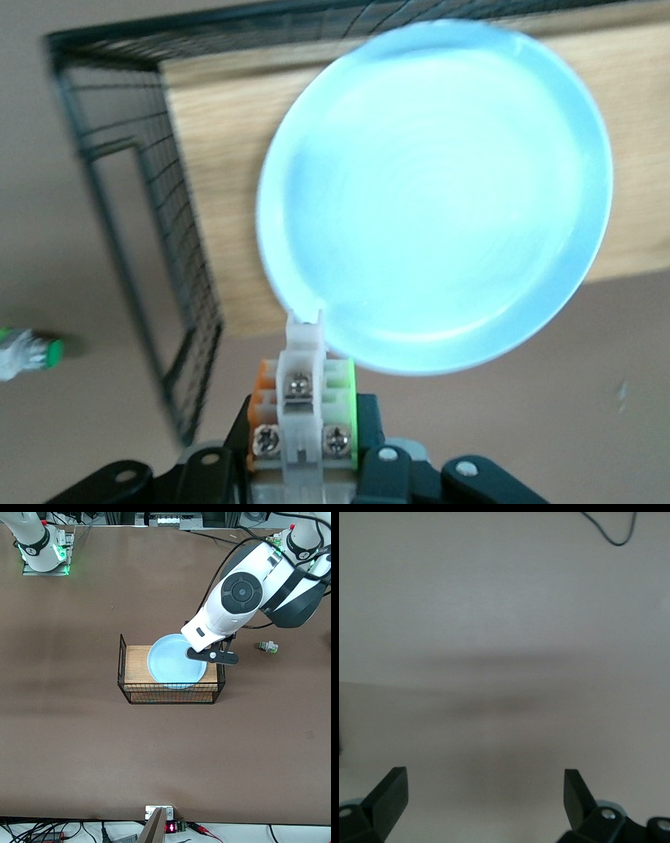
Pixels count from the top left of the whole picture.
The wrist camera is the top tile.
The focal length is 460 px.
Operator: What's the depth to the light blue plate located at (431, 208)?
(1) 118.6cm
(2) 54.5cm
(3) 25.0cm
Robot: (3)
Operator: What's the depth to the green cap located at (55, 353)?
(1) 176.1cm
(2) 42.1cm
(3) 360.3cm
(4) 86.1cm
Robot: (2)
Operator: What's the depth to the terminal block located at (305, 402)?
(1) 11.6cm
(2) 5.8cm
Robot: (1)
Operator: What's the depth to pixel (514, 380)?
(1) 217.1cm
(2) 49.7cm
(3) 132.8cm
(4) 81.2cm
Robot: (2)
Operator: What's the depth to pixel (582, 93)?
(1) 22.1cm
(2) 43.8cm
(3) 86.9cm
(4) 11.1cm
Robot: (1)
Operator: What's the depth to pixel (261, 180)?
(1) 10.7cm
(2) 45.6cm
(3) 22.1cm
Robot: (3)
